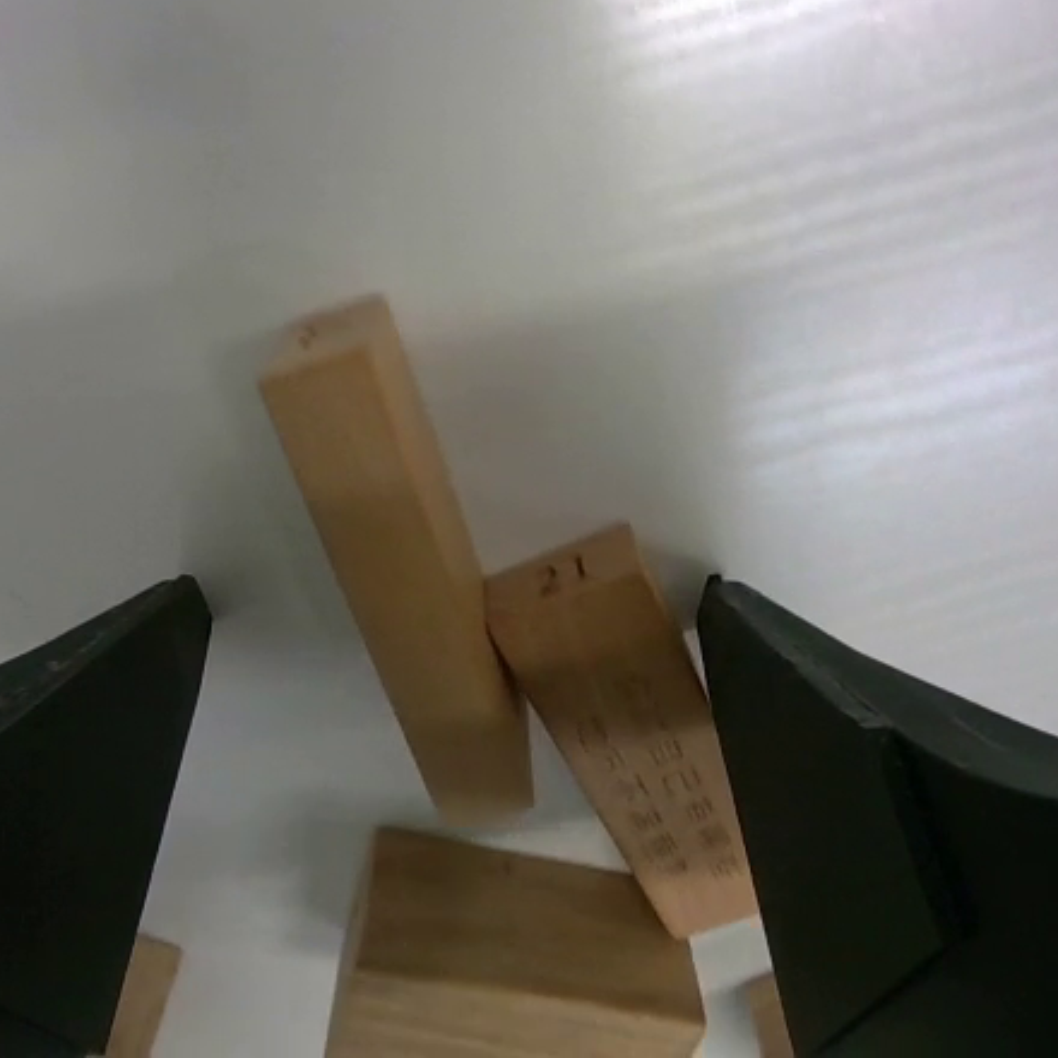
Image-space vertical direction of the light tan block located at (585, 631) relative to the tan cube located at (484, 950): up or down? Up.
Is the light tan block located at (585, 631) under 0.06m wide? Yes.
